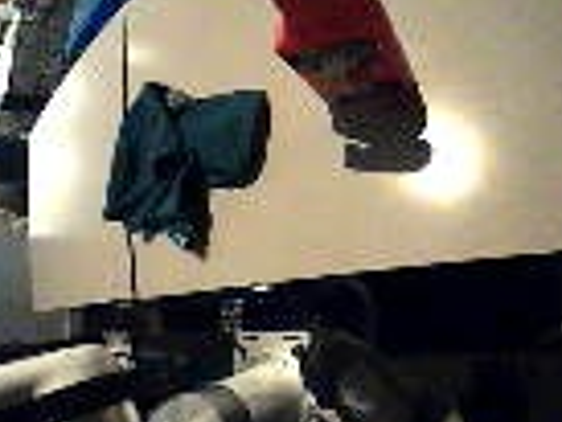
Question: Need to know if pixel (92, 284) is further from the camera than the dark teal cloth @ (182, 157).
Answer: Yes

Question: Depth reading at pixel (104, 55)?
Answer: 0.809 metres

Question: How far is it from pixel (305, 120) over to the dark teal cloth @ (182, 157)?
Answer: 0.195 metres

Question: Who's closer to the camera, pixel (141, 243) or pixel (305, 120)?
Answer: Pixel (305, 120)

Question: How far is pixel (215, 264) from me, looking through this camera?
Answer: 0.465 metres

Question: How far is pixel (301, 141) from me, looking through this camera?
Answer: 0.414 metres

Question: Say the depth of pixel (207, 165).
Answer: 0.461 metres

